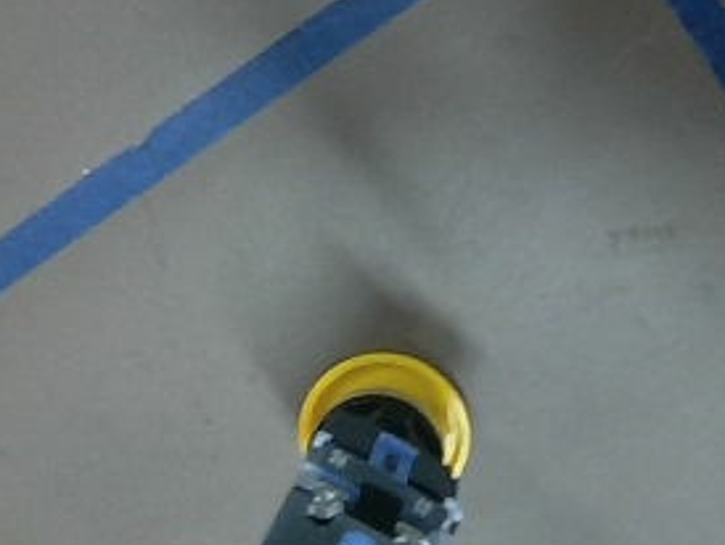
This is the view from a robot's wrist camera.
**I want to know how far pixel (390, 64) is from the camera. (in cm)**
Pixel (390, 64) sits about 27.1 cm away.

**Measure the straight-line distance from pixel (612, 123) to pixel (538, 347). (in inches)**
roughly 2.2 in

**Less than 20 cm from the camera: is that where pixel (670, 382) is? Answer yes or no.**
no

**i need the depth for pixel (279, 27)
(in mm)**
Roughly 273 mm.

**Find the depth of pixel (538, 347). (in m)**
0.284 m, roughly.

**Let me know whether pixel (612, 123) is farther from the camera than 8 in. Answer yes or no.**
yes

